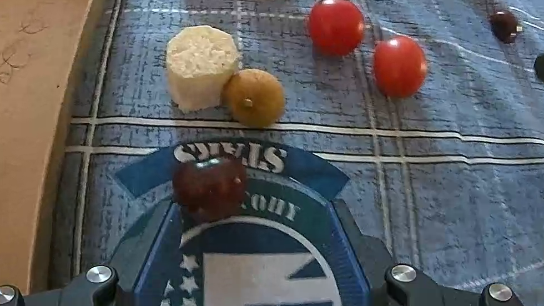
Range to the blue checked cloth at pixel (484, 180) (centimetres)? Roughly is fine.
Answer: 17 centimetres
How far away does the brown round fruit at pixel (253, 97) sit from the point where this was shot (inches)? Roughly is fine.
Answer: 6 inches
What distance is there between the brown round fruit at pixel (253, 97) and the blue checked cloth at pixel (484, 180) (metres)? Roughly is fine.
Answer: 0.15 metres
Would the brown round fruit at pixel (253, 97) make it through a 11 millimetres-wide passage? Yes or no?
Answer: No
